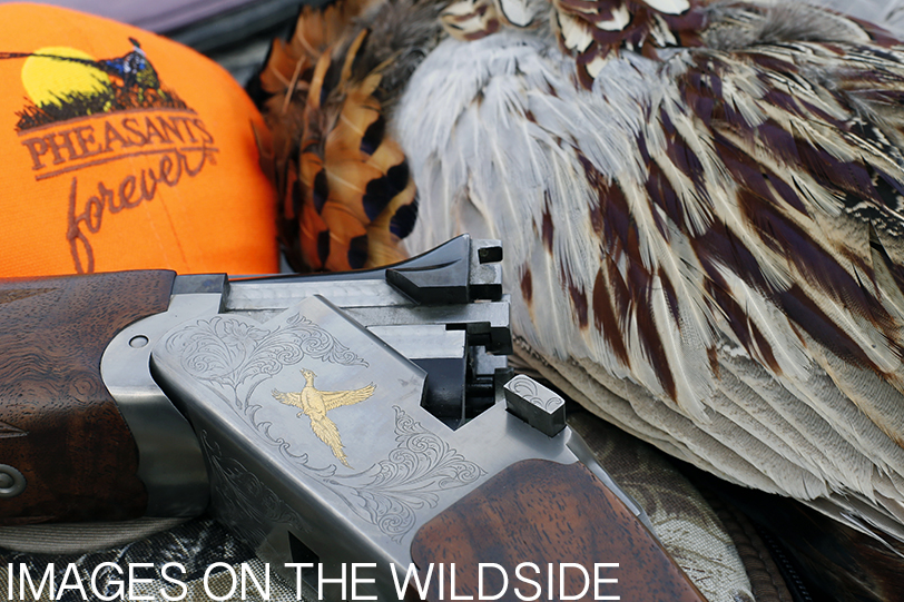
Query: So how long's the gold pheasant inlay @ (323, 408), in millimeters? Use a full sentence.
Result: The length of the gold pheasant inlay @ (323, 408) is about 27 mm.
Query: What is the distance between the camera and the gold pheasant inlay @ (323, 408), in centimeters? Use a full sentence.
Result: In camera coordinates, the gold pheasant inlay @ (323, 408) has a depth of 24.3 cm.
